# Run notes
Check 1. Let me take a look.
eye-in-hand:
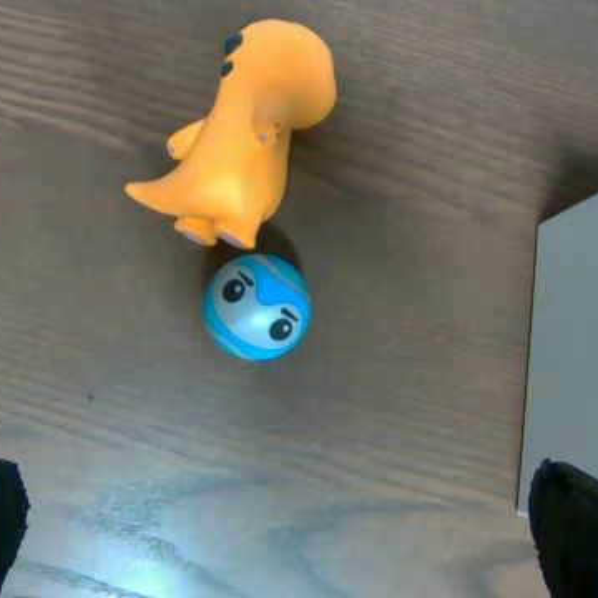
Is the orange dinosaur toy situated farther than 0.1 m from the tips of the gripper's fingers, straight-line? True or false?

True

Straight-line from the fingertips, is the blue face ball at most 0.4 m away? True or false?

True

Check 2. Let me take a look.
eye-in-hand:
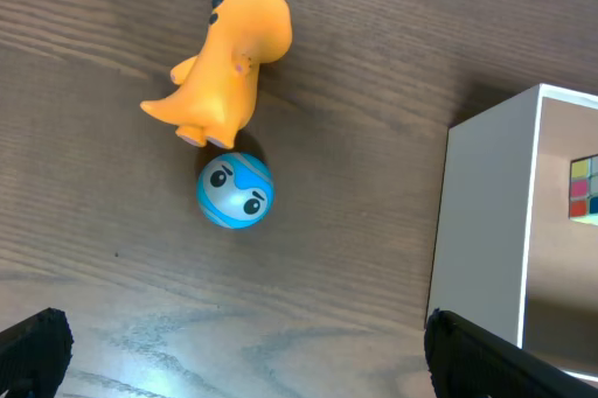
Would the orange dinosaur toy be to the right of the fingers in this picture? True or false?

False

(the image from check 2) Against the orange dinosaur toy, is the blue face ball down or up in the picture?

Down

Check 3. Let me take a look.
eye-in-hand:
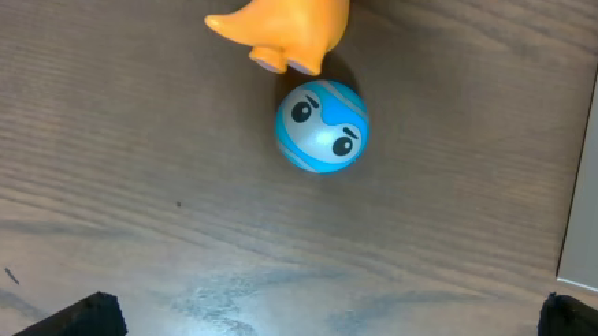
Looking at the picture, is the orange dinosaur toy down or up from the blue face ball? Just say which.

Up

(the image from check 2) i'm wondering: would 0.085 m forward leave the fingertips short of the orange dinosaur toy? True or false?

True

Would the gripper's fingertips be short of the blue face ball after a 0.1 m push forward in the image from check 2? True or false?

True

